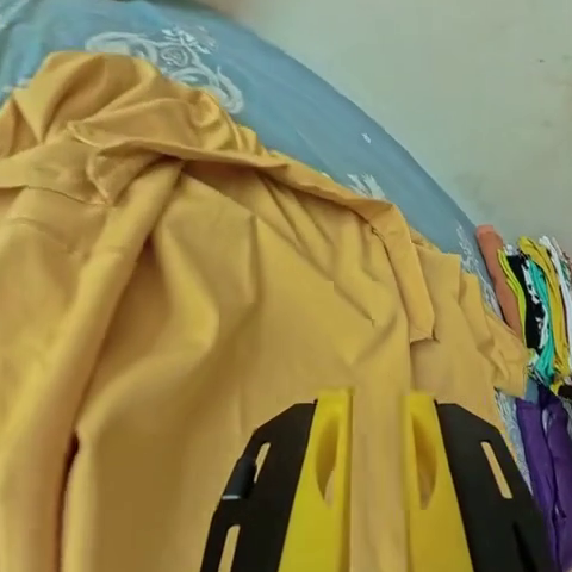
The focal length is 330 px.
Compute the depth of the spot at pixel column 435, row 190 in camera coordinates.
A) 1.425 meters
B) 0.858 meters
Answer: B)
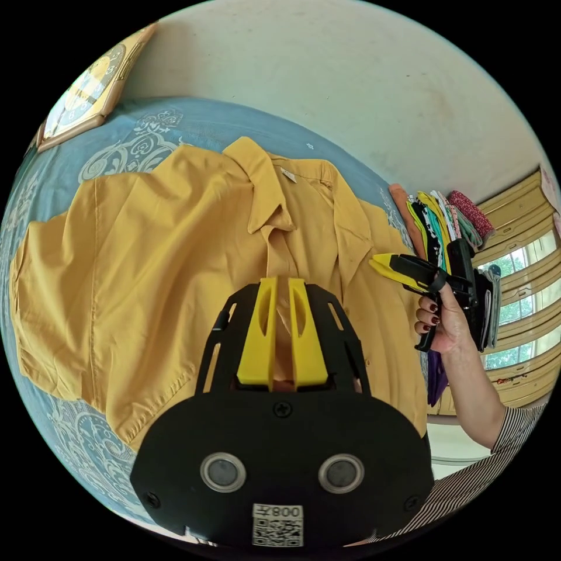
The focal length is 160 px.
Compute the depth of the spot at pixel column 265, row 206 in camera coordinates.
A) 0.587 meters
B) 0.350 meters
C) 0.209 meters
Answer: C)
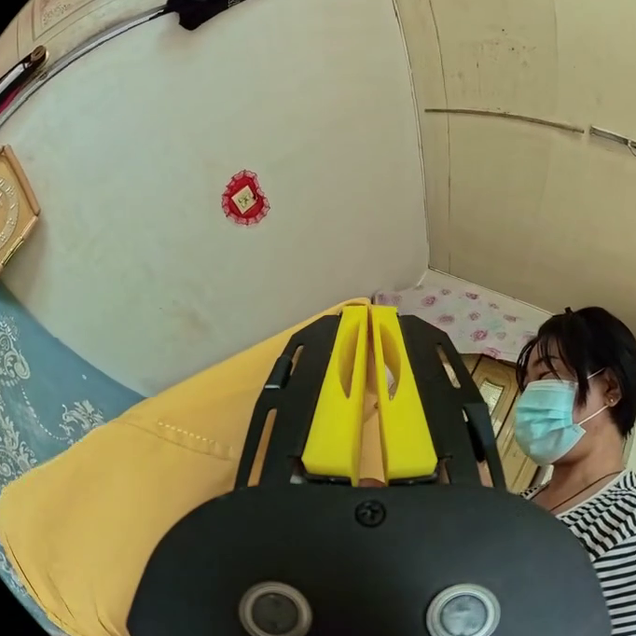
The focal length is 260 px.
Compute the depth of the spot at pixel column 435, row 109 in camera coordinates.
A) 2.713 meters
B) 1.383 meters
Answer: B)
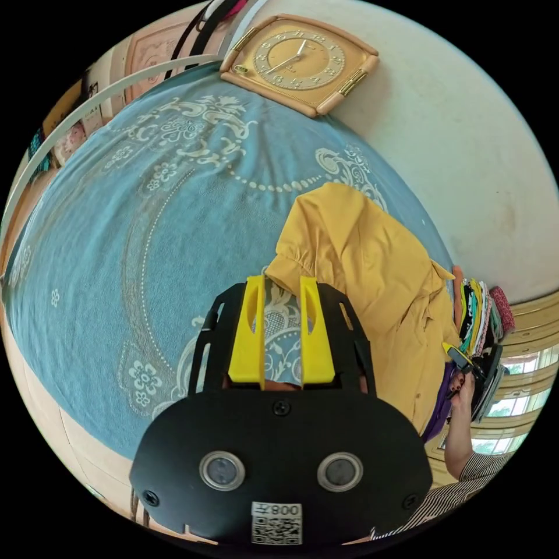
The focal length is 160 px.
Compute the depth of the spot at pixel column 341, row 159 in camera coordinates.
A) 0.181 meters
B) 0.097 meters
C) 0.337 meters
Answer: C)
